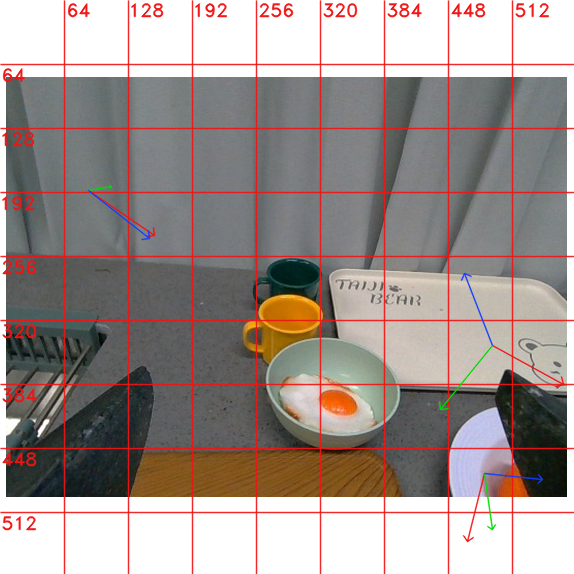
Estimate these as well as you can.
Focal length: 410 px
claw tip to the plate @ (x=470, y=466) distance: 34 centimeters.
